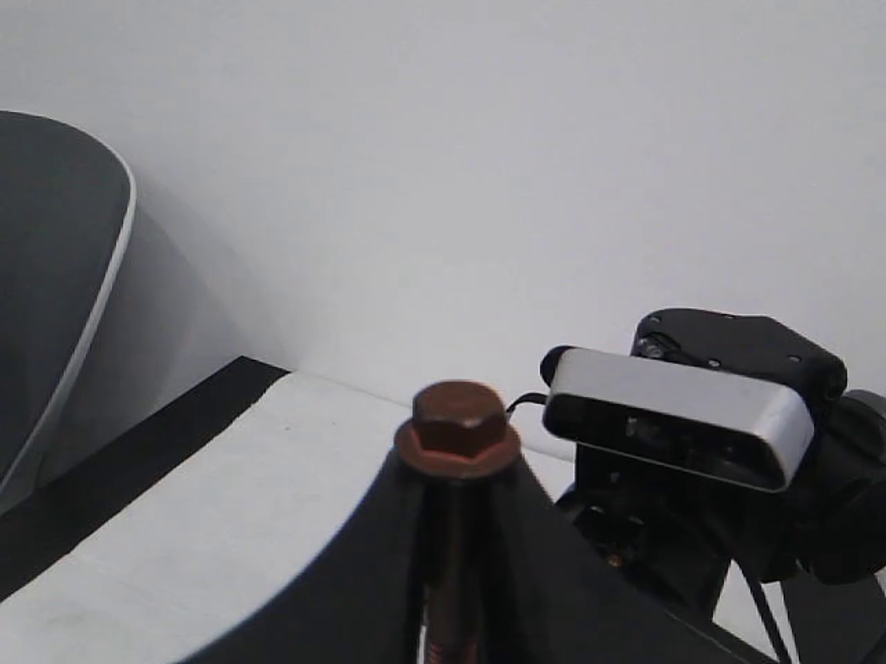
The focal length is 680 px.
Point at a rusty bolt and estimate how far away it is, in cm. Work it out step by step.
Pixel: (460, 436)
Endpoints: (401, 457), (504, 410)
Span in pixels = sqrt((504 - 401)^2 + (457 - 410)^2) = 113 px
Physical span ≈ 1.7 cm
Depth = focal length * physical span / span in pixels = 680 * 1.7 / 113 = 10.2 cm
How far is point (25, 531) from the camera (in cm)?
54.4
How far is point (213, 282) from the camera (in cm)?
82.6
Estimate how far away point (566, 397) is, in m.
0.216
